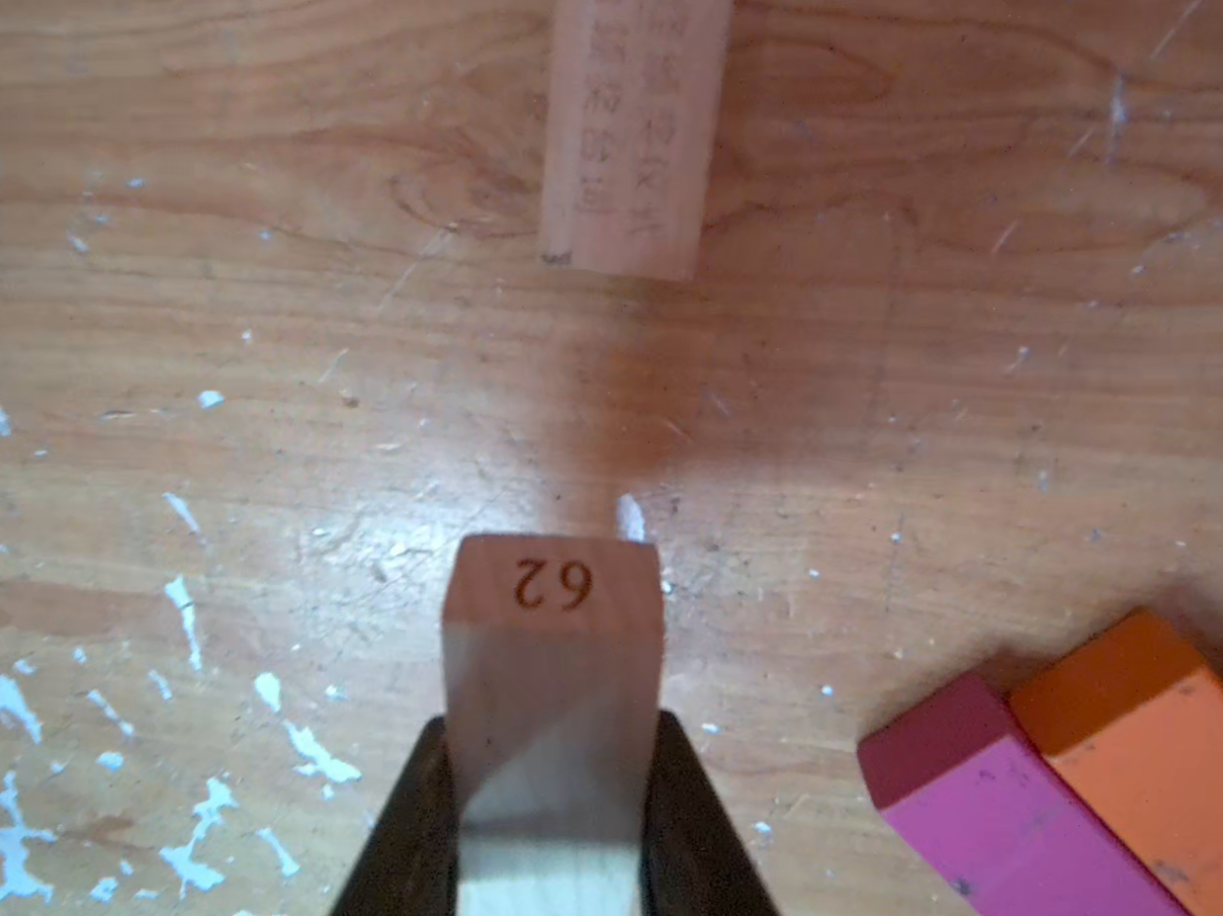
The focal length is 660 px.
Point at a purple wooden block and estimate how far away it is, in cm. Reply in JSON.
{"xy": [964, 789], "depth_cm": 12.1}
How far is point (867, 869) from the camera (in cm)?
14.8
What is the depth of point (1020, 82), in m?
0.10
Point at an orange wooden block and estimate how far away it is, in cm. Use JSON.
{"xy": [1129, 714], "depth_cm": 11.3}
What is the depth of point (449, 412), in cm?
12.8
